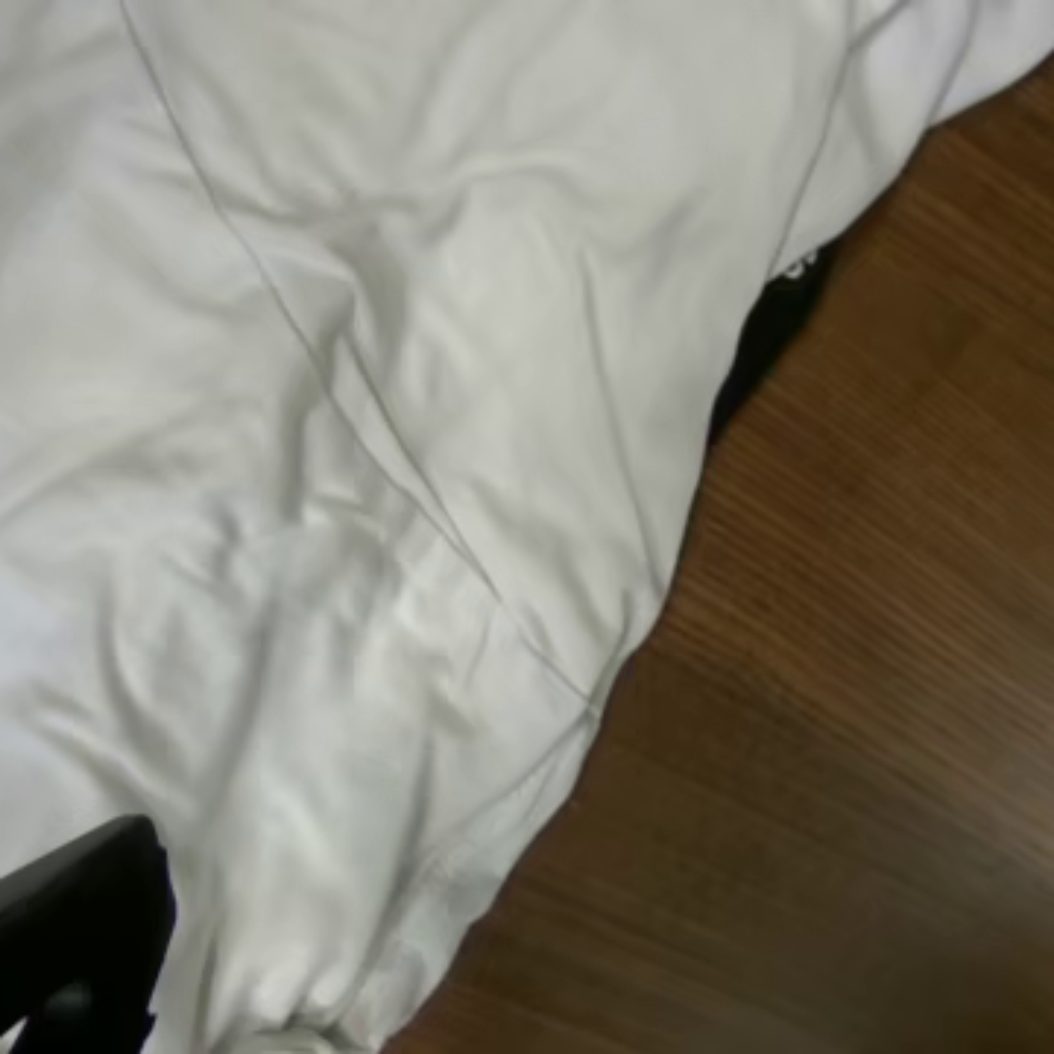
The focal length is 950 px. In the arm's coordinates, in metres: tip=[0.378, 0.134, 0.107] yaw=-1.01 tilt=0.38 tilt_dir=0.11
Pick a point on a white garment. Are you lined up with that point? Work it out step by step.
White garment: pixel (229, 297)
Going straight down, the gripper lands at: (546, 631)
Gap right in the image ≈ -0.055 m
Gap up in the image ≈ 0.064 m
Image right, in the arm's axes = (cos(yaw), sin(yaw)) = (cos(-1.01), sin(-1.01)) = (0.532, -0.847)
Image up, in the arm's axes = (-sin(yaw), cos(yaw)) = (0.847, 0.532)
Move = gap right · image right + gap up · image up = -0.055 · (0.532, -0.847) + 0.064 · (0.847, 0.532) = (0.025, 0.081) m
Target = tip + move = (0.378, 0.134) + (0.025, 0.081) = (0.403, 0.215) m
Length of the move = √(0.025² + 0.081²) = 0.085 m
Lined up (within 0.02 m)? 0.085 ≥ 0.02, so no
